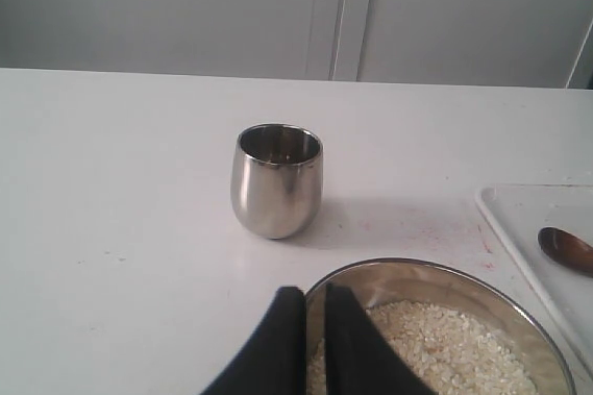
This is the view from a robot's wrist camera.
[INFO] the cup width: 7.9cm
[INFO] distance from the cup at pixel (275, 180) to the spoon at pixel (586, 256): 29.1cm
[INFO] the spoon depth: 47.0cm
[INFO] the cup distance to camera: 42.3cm
